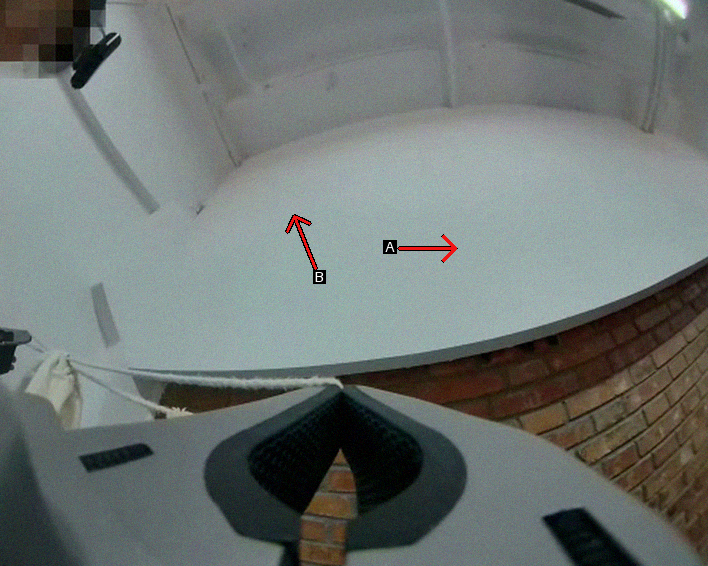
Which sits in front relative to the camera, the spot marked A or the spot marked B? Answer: spot marked A
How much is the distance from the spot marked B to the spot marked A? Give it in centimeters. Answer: 55.2
